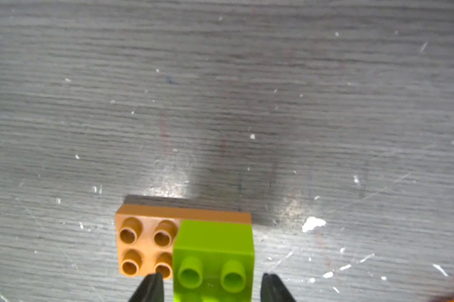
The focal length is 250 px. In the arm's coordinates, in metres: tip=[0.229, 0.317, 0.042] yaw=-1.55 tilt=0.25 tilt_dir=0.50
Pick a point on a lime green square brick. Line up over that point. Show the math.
Lime green square brick: pixel (212, 274)
Going straight down, the gripper lands at: (222, 285)
Gap right in the image ≈ -0.003 m
Gap up in the image ≈ 0.005 m
Image right, in the arm's axes = (cos(yaw), sin(yaw)) = (cos(-1.55), sin(-1.55)) = (0.021, -1.000)
Image up, in the arm's axes = (-sin(yaw), cos(yaw)) = (1.000, 0.021)
Move = gap right × image right + gap up × image up = -0.003 × (0.021, -1.000) + 0.005 × (1.000, 0.021) = (0.005, 0.003) m
Goal = tip + move = (0.229, 0.317) + (0.005, 0.003) = (0.234, 0.320) m
Length of the move = √(0.005² + 0.003²) = 0.006 m
Lined up to begin with (within 0.02 m)? 0.006 < 0.02, so yes
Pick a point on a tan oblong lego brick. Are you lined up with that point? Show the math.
Tan oblong lego brick: pixel (144, 246)
Going straight down, the gripper lands at: (222, 285)
Gap right in the image ≈ -0.038 m
Gap up in the image ≈ 0.000 m
Image right, in the arm's axes = (cos(yaw), sin(yaw)) = (cos(-1.55), sin(-1.55)) = (0.021, -1.000)
Image up, in the arm's axes = (-sin(yaw), cos(yaw)) = (1.000, 0.021)
Move = gap right × image right + gap up × image up = -0.038 × (0.021, -1.000) + 0.000 × (1.000, 0.021) = (-0.001, 0.038) m
Goal = tip + move = (0.229, 0.317) + (-0.001, 0.038) = (0.228, 0.355) m
Length of the move = √((-0.001)² + 0.038²) = 0.038 m
Lined up (within 0.02 m)? 0.038 ≥ 0.02, so no
